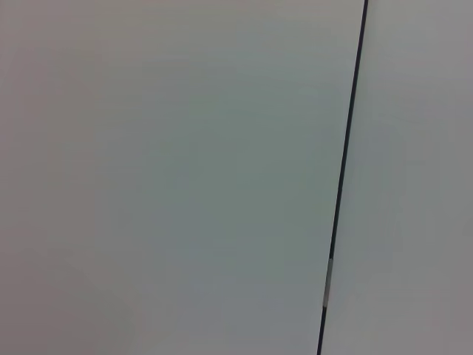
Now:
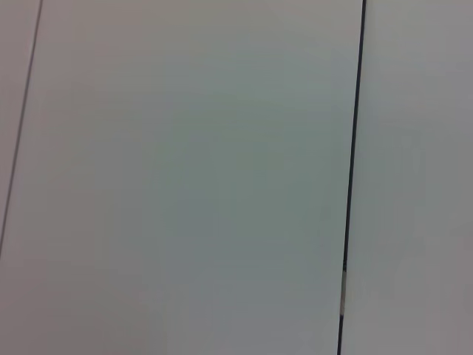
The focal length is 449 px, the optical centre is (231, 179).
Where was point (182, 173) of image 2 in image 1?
[155, 140]
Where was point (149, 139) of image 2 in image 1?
[120, 99]
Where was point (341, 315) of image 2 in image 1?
[324, 307]
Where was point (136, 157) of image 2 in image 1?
[103, 118]
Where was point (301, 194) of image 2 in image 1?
[288, 172]
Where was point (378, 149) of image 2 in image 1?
[376, 126]
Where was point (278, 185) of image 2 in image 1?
[263, 160]
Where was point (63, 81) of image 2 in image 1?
[25, 28]
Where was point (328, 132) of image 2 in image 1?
[322, 103]
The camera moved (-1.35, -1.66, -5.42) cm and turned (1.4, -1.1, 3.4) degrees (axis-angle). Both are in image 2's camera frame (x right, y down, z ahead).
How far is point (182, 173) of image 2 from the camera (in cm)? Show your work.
Match in image 1: (155, 140)
Lens distortion: small
Without the rotation = (155, 140) rotated by (-1.4, 1.1, -3.4) degrees = (162, 155)
Disparity in x = 162 - 182 = -20 px
Pixels from centre = 162 - 231 = -69 px
Depth = (focal length * move right - pixels from centre * move ahead) / disparity = (449 * (-1.35) - (-69) * (-5.42)) / (-20) = (-606.15 - 373.98) / (-20) = -980.13 / (-20) = 49.0 cm
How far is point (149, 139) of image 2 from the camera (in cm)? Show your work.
Match in image 1: (120, 99)
Lens distortion: small
Without the rotation = (120, 99) rotated by (-1.4, 1.1, -3.4) degrees = (125, 117)
Disparity in x = 125 - 149 = -24 px
Pixels from centre = 125 - 231 = -106 px
Depth = (focal length * move right - pixels from centre * move ahead) / disparity = (449 * (-1.35) - (-106) * (-5.42)) / (-24) = (-606.15 - 574.52) / (-24) = -1180.67 / (-24) = 49.2 cm
